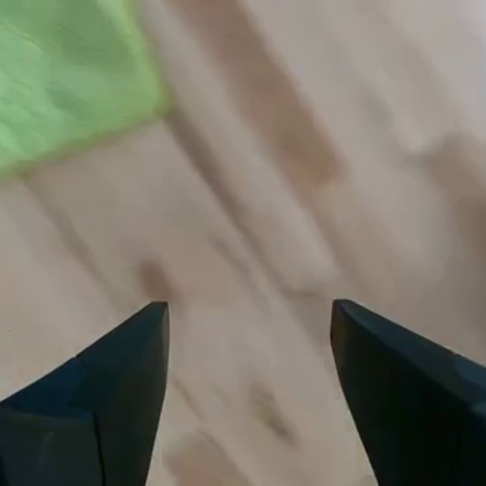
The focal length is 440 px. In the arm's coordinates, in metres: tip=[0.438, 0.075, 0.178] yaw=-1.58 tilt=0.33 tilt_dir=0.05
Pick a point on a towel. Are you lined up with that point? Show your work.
Towel: at (16, 74)
Where the gripper would land: (233, 263)
Offset right in the picture ≈ -0.141 m
Offset up in the picture ≈ 0.123 m
Picture right, in the arm's axes = (cos(yaw), sin(yaw)) = (cos(-1.58), sin(-1.58)) = (-0.009, -1.000)
Picture up, in the arm's axes = (-sin(yaw), cos(yaw)) = (1.000, -0.009)
Move = offset right · picture right + offset up · picture up = -0.141 · (-0.009, -1.000) + 0.123 · (1.000, -0.009) = (0.124, 0.140) m
Target = tip + move = (0.438, 0.075) + (0.124, 0.140) = (0.562, 0.215) m
Length of the move = √(0.124² + 0.140²) = 0.187 m
Lined up (within 0.02 m)? 0.187 ≥ 0.02, so no
